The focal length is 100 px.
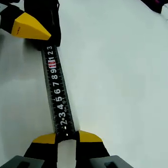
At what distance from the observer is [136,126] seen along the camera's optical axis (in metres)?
0.142

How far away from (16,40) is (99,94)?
0.180 m

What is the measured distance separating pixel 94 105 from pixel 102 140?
5.3cm

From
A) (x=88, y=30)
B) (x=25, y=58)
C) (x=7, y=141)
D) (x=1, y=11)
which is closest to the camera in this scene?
(x=1, y=11)

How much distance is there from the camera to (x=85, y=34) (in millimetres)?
173

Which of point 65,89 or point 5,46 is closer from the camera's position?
point 65,89

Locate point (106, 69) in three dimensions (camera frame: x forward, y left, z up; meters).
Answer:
(0.159, -0.035, 0.022)

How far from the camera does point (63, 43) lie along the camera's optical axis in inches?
6.39

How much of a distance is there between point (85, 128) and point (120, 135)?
54mm

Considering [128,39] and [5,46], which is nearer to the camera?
[5,46]

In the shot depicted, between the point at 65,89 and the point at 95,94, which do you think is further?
the point at 95,94

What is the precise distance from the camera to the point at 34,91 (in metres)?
0.136

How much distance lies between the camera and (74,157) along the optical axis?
119mm

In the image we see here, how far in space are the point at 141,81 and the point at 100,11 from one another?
0.588 feet

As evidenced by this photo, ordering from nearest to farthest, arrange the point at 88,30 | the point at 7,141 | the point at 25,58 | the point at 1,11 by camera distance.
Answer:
the point at 1,11 < the point at 7,141 < the point at 25,58 < the point at 88,30

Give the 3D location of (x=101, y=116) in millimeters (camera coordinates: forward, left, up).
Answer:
(139, -25, -45)

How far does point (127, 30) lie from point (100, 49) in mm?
92

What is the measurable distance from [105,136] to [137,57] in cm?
14.9

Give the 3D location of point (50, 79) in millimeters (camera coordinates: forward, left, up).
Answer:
(125, 41, 6)

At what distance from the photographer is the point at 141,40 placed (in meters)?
0.192

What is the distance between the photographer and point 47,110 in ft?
0.434

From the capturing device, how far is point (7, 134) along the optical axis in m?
0.112

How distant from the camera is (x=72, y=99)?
140 millimetres
